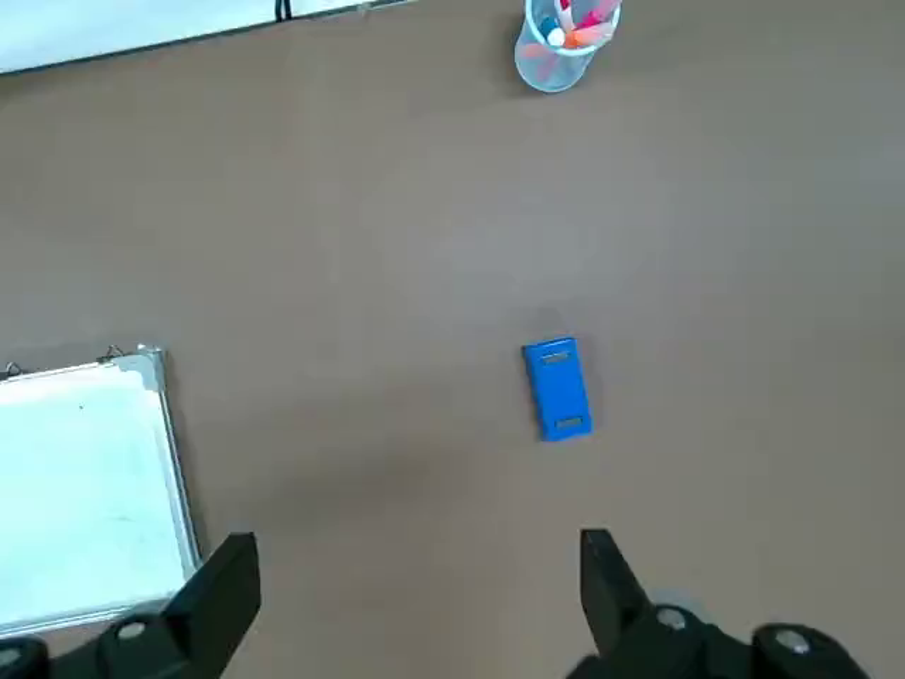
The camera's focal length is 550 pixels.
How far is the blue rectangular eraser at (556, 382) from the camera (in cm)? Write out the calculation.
True size ≈ 10.8 cm
Endpoints: (548, 342), (569, 437)
Apparent size = √((569 - 548)² + (437 - 342)²) = 97 px
Distance from the camera = focal length × true size / apparent size = 550 × 10.8 / 97 = 61.2 cm
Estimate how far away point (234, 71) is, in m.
0.604
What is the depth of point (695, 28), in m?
0.605
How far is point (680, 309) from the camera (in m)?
0.623
